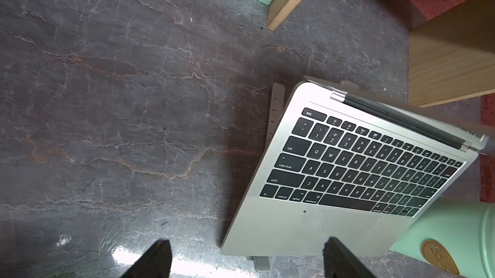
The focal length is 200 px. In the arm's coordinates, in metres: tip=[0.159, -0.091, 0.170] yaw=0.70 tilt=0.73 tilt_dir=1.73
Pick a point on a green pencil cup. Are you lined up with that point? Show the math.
Green pencil cup: at (468, 227)
Going straight down, the gripper lands at: (191, 197)
Gap right in the picture ≈ 0.337 m
Gap up in the picture ≈ -0.041 m
Picture right, in the arm's axes = (cos(yaw), sin(yaw)) = (cos(0.70), sin(0.70)) = (0.765, 0.644)
Picture up, in the arm's axes = (-sin(yaw), cos(yaw)) = (-0.644, 0.765)
Move = gap right × picture right + gap up × picture up = 0.337 × (0.765, 0.644) + (-0.041) × (-0.644, 0.765) = (0.284, 0.186) m
Target = tip + move = (0.159, -0.091) + (0.284, 0.186) = (0.443, 0.095) m
Length of the move = √(0.284² + 0.186²) = 0.339 m
Lined up (within 0.02 m)? 0.339 ≥ 0.02, so no
